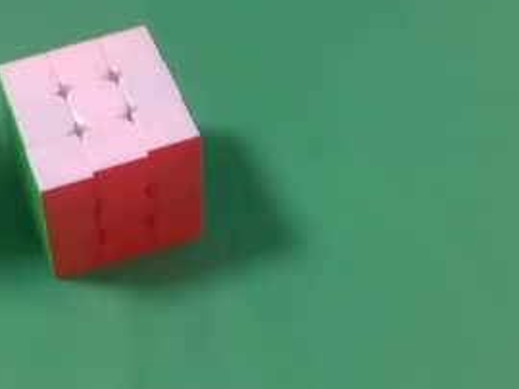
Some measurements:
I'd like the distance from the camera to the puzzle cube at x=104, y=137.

38.2 cm

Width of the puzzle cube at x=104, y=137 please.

5.8 cm

